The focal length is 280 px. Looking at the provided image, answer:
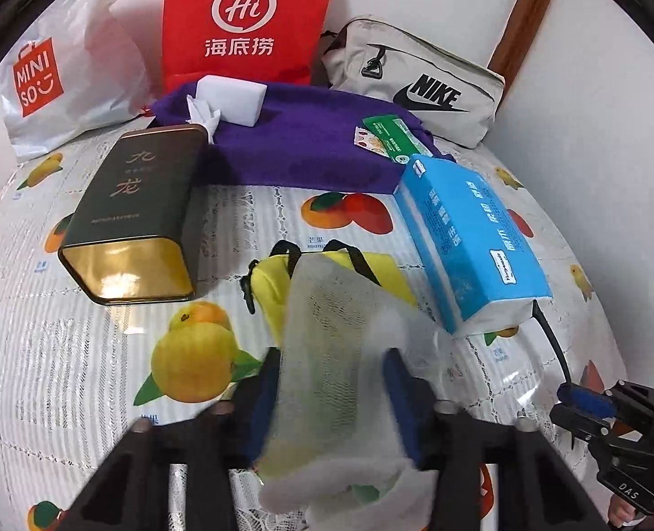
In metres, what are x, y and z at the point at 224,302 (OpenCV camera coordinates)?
(-0.065, 0.023, 0.167)

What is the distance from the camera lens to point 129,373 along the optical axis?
123 mm

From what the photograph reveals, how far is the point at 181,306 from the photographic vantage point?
15.7 cm

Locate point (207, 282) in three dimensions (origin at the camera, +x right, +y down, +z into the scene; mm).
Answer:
(-79, 11, 172)

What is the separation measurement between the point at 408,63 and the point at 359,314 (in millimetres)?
426

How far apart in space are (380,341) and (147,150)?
18.6 centimetres

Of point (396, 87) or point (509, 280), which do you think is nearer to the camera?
point (509, 280)

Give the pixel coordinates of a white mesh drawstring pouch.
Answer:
(332, 346)

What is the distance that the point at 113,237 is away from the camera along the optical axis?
0.105 meters

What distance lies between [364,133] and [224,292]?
0.923 ft

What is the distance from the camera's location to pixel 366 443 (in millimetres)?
87

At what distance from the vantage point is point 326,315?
11.4 cm

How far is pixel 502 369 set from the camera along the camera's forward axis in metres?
0.176

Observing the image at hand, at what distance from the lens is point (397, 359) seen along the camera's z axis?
0.339 ft

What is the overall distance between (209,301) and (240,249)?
4.6 cm

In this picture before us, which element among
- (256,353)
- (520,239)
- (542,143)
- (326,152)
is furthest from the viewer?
(542,143)

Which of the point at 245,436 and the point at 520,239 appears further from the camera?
the point at 520,239

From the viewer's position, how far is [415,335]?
137 mm
